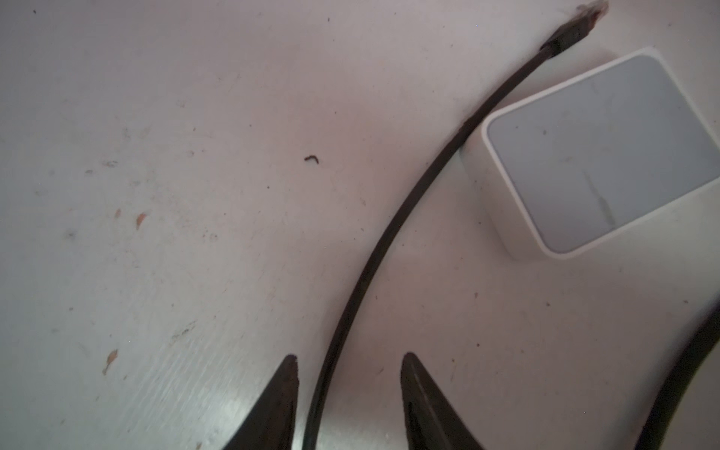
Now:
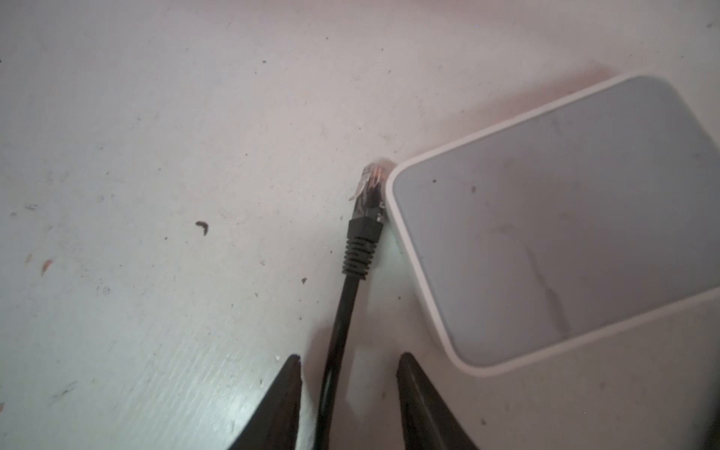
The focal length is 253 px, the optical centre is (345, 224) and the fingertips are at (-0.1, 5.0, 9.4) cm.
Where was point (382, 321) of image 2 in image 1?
[469, 241]
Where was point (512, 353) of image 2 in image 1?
[582, 241]
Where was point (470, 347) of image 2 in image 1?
[554, 240]
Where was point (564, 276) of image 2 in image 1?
[609, 188]
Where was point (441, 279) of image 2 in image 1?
[530, 196]
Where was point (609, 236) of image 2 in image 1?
[634, 161]
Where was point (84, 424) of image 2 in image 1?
[211, 355]
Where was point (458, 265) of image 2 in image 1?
[541, 185]
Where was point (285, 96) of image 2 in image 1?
[364, 62]
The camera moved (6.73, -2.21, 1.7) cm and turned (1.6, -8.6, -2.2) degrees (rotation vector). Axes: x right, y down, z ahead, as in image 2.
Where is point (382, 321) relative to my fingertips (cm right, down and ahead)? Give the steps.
In image 1: (469, 241)
Lens distortion: small
With the camera's turn undone = (469, 241) rotated by (-1.6, 8.6, 2.2) degrees = (520, 256)
Shift in x = 520 - 382 = 138 px
Pixels from centre = 520 - 345 = 175 px
Depth = (focal length * move right - pixels from centre * move ahead) / shift = (253 * 6.73 - 175 * 1.7) / 138 = (1702.69 - 297.5) / 138 = 1405.19 / 138 = 10.2 cm
Right of the camera: about 1.5 cm
Down from the camera: about 3.6 cm
Offset = (right, down, depth) - fingertips = (1.5, 3.6, 10.2) - (-0.1, 5.0, 9.4) = (1.6, -1.4, 0.8) cm
Between the fingers? maybe
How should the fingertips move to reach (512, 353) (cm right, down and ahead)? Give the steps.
In image 1: (582, 241)
Lens distortion: small
With the camera's turn undone = (582, 241) rotated by (-1.6, 8.6, 2.2) degrees = (665, 263)
Shift in x = 665 - 512 = 153 px
Pixels from centre = 665 - 345 = 320 px
Depth = (focal length * move right - pixels from centre * move ahead) / shift = (253 * 6.73 - 320 * 1.7) / 153 = (1702.69 - 544) / 153 = 1158.69 / 153 = 7.6 cm
Right of the camera: about 5.0 cm
Down from the camera: about 3.6 cm
Offset = (right, down, depth) - fingertips = (5.0, 3.6, 7.6) - (-0.1, 5.0, 9.4) = (5.1, -1.4, -1.8) cm
Between the fingers? no
